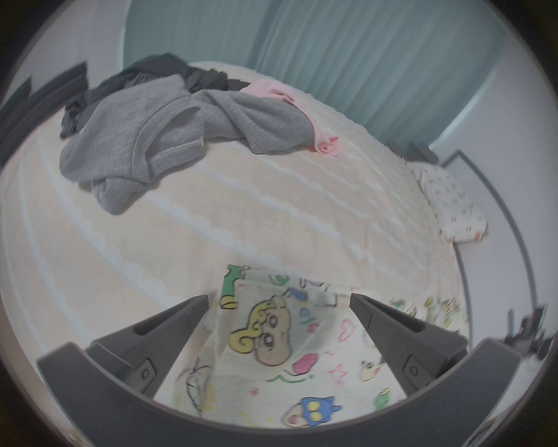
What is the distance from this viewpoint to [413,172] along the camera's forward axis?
797 millimetres

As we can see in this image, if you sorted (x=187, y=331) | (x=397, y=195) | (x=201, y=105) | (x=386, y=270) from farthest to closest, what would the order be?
(x=397, y=195), (x=386, y=270), (x=201, y=105), (x=187, y=331)

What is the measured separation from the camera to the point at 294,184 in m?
0.231

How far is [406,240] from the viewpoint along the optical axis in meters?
0.300

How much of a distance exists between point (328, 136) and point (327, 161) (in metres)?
0.086

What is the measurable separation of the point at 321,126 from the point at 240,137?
0.314 m

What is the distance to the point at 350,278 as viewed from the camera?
0.174 metres

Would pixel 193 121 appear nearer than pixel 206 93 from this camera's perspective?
Yes

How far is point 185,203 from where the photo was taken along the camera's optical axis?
0.154m

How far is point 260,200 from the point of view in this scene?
0.191 meters

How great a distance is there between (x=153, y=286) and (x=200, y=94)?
28.1 centimetres

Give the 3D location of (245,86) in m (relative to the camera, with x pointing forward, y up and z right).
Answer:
(0.364, 0.429, -0.104)

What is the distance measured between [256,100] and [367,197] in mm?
296

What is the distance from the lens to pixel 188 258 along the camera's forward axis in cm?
12.8

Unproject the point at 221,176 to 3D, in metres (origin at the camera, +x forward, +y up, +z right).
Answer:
(0.193, 0.064, -0.077)

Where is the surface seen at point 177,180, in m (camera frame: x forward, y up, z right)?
(0.165, 0.054, -0.127)

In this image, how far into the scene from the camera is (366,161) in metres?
0.449

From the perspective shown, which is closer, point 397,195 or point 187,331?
point 187,331

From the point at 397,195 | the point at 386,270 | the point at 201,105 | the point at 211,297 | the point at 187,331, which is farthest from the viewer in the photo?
the point at 397,195

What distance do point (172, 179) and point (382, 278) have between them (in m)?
0.333

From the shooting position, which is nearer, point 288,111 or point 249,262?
point 249,262

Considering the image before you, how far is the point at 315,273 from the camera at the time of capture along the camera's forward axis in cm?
16.4

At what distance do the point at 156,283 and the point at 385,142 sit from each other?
70.18 inches
